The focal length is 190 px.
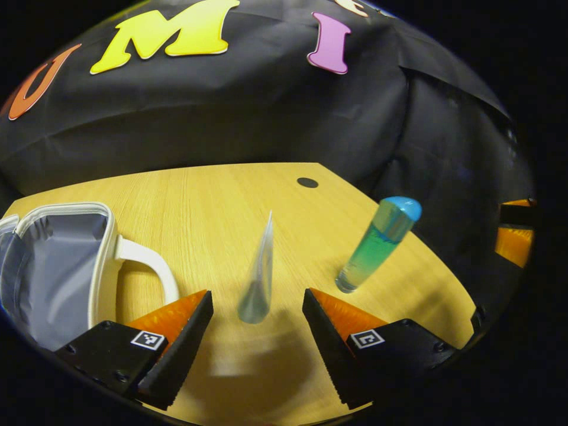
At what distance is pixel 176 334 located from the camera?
0.066 m

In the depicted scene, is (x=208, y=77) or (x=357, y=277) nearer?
(x=357, y=277)

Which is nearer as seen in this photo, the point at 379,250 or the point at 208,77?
the point at 379,250

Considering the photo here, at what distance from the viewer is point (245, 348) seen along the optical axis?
0.417 feet

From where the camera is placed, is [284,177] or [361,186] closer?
[284,177]

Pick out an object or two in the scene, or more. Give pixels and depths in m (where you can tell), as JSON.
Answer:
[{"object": "curved white handle", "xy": [157, 260], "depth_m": 0.150}, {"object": "pale wood-grain bench", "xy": [215, 201], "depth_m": 0.309}, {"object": "small white suitcase", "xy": [55, 266]}, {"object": "slim cylindrical bottle", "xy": [378, 245], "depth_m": 0.155}]

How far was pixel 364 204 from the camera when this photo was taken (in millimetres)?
410

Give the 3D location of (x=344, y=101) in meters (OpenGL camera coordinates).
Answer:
(0.193, 0.378, -0.452)

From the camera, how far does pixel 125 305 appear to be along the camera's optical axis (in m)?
0.121

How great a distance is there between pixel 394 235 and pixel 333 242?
142 mm

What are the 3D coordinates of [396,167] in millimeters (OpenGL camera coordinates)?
(460, 205, -644)

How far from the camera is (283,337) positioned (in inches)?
5.69

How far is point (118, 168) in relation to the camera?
1.007 ft

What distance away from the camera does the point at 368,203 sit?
0.418 meters

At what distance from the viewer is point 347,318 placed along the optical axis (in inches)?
3.72

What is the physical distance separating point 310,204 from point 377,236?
8.30 inches

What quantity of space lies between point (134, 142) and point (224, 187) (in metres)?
0.257

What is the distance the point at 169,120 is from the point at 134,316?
416mm
